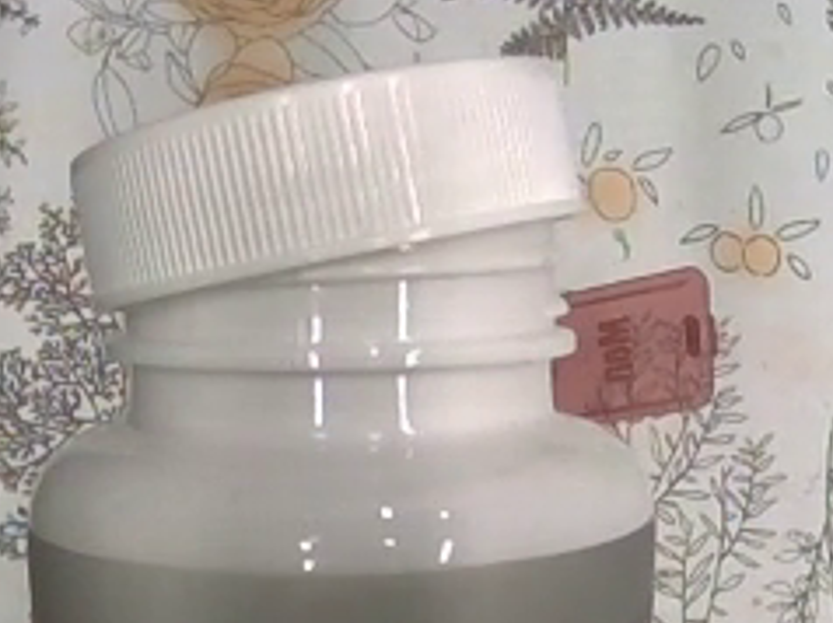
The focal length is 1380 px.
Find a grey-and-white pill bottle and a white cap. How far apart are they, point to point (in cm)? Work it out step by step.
Grey-and-white pill bottle: at (344, 575), depth ≈ 9.0 cm
White cap: at (313, 173), depth ≈ 9.0 cm
Offset in the image plane ≈ 2.6 cm
Depth offset = 9.0 - 9.0 = 0.0 cm
Total distance = √(offset in the image plane² + depth offset²) = √(2.6² + 0.0²) = 2.6 cm
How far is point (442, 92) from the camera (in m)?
0.091
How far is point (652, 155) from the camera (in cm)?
31.4
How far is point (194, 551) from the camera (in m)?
0.092
